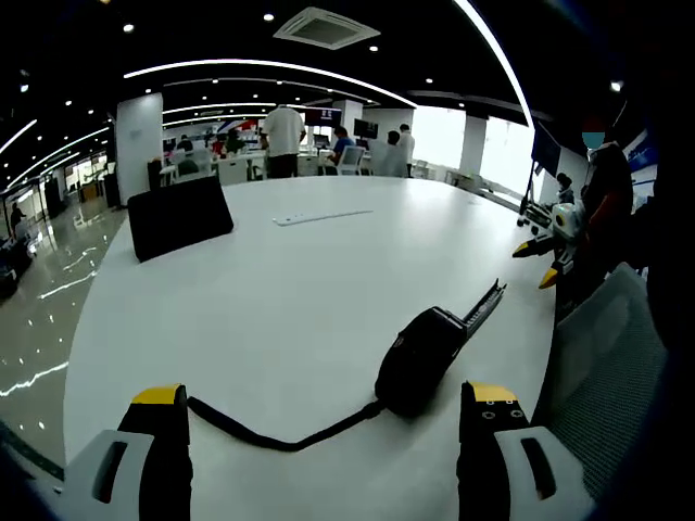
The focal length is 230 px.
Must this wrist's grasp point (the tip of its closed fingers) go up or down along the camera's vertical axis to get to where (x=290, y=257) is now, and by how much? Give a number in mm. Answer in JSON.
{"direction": "up", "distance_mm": 88}

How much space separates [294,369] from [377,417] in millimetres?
94

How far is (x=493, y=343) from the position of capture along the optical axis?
24.8 centimetres

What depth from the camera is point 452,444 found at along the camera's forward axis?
146 millimetres

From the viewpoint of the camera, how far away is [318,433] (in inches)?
6.30

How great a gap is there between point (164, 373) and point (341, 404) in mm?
191

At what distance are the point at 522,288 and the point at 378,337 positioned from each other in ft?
1.18

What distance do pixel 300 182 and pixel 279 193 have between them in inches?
8.81

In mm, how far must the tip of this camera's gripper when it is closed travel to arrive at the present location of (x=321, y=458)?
94

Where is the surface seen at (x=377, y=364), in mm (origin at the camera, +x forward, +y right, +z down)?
(227, 43, 94)

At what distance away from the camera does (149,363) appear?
0.609ft

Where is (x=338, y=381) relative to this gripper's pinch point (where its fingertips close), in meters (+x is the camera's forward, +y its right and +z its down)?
(0.092, -0.001, 0.046)

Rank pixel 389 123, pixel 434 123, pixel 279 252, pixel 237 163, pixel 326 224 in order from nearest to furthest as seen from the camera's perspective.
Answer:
pixel 279 252
pixel 326 224
pixel 237 163
pixel 434 123
pixel 389 123

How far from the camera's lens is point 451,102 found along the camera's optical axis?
4.26m

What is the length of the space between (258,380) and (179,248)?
0.36 metres

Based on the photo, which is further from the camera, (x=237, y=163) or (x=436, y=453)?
(x=237, y=163)

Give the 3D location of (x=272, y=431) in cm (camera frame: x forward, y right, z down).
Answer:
(15.7, -5.4, 13.3)

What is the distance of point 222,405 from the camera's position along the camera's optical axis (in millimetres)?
170

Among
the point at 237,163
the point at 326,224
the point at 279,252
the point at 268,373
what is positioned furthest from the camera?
the point at 237,163

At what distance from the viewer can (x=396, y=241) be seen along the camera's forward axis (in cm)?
48.5

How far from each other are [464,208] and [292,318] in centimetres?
90.8

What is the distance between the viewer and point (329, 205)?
2.207ft

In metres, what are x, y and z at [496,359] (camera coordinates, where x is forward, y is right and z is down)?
(0.225, 0.204, 0.108)

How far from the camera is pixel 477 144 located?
4222 mm

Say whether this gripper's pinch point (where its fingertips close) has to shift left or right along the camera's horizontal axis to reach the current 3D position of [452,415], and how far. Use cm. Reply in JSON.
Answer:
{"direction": "right", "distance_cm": 10.9}

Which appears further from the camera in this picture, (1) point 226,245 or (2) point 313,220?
(2) point 313,220

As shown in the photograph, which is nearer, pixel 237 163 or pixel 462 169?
pixel 237 163
